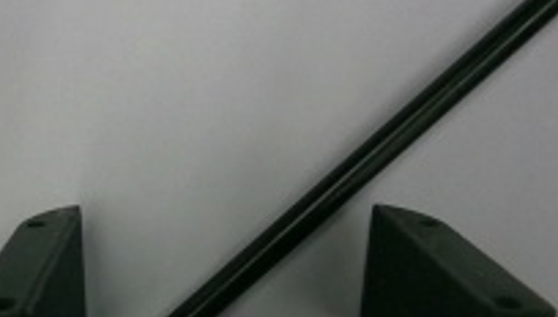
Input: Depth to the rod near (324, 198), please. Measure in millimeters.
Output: 113 millimeters
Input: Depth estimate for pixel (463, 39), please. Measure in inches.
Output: 4.7 inches
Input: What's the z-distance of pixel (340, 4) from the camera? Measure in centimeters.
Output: 11.7 centimeters
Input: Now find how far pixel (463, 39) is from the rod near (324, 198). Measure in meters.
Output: 0.039 meters
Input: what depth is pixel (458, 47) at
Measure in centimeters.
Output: 11.9 centimeters
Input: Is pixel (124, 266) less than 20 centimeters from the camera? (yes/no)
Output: yes
